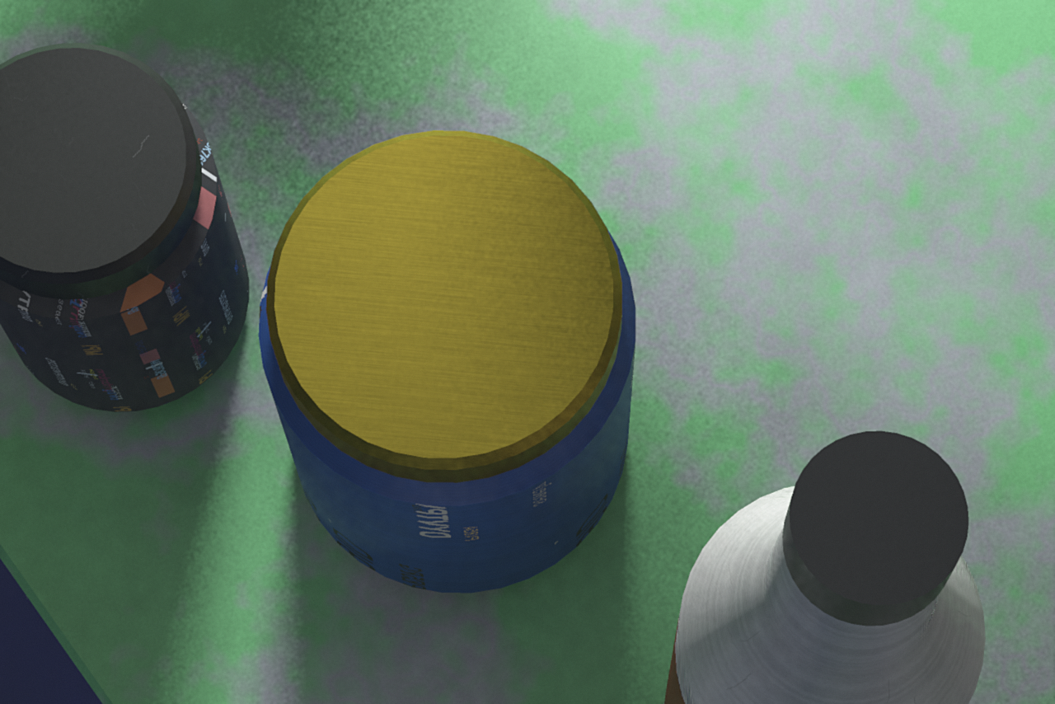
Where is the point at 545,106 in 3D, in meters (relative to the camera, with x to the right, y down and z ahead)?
(0.005, -0.063, 0.781)

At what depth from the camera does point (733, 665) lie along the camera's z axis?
57.9 centimetres

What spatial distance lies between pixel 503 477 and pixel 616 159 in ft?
0.48

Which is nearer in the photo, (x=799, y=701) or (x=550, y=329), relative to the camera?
(x=799, y=701)

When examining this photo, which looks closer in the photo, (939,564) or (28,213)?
(939,564)

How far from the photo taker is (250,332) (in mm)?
764

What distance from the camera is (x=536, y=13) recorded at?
2.587ft

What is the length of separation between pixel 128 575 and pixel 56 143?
0.413ft

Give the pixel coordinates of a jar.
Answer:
(112, 232)

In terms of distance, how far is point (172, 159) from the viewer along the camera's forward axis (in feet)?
2.20

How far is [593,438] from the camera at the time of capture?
0.66 m

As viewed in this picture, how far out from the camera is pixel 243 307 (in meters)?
0.75

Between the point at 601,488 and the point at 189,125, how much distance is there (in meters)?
0.13

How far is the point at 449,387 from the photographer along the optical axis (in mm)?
642

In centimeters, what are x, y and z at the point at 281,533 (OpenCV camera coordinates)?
(-6.0, 4.4, 74.9)

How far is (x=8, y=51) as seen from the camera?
2.582 ft

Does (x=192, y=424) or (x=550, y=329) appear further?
(x=192, y=424)

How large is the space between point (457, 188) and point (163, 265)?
72mm
